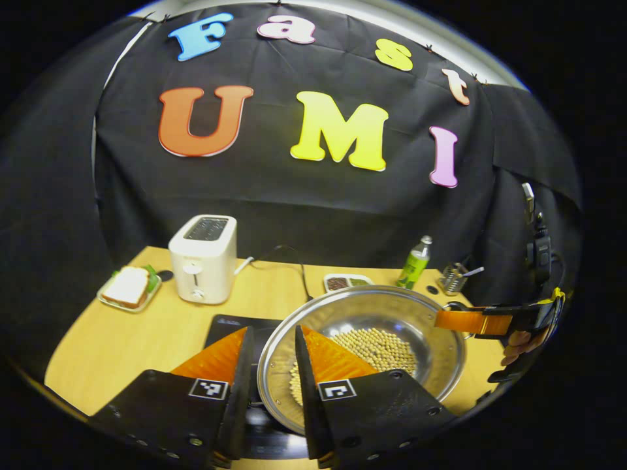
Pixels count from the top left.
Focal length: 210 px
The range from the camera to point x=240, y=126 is 54 centimetres.
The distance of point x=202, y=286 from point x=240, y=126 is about 54 centimetres.
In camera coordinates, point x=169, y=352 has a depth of 25 centimetres.
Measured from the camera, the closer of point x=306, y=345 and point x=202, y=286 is point x=306, y=345.
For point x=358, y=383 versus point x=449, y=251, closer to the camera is point x=358, y=383.
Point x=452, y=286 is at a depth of 60 centimetres.
